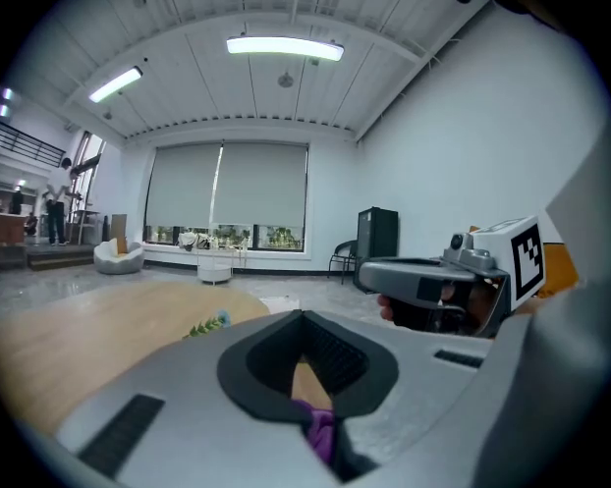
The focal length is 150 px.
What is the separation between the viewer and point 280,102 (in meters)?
1.87

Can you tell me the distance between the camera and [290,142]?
261.1 cm

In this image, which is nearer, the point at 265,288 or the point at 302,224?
the point at 265,288

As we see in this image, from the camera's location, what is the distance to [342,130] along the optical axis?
2.50 m

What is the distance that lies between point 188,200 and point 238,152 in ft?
4.47

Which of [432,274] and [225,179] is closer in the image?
[432,274]

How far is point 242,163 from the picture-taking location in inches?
98.11

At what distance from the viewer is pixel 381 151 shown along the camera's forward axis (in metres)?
2.03

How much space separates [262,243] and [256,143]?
6.508ft

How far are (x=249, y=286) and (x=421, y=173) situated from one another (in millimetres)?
2519

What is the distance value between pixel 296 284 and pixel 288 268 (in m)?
0.52

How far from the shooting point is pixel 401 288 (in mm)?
113

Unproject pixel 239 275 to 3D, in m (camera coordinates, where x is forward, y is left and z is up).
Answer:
(2.249, 1.067, -0.513)

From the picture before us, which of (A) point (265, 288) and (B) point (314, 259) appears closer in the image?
(A) point (265, 288)

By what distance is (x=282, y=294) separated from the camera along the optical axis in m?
1.65

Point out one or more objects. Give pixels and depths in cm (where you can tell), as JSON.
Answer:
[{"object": "sprig", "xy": [206, 326], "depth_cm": 19.6}, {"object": "purple cloth", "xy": [319, 431]}]

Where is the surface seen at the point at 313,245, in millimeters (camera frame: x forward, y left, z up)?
(2653, -150, -35)

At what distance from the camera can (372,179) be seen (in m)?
2.33
